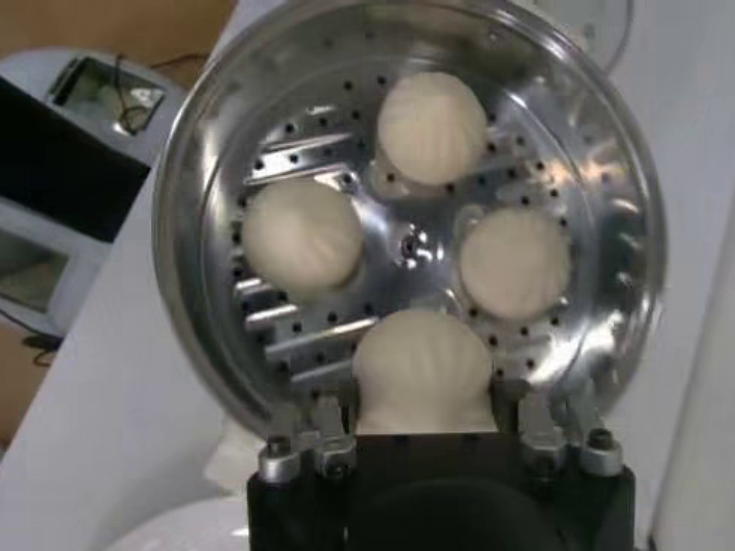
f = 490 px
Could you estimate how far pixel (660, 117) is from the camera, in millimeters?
541
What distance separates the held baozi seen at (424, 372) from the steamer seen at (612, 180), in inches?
7.8
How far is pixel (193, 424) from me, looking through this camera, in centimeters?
46.1
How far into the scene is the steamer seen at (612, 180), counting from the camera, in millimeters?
318
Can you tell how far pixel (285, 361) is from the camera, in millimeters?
331
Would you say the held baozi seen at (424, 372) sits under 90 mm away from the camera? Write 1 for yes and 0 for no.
0
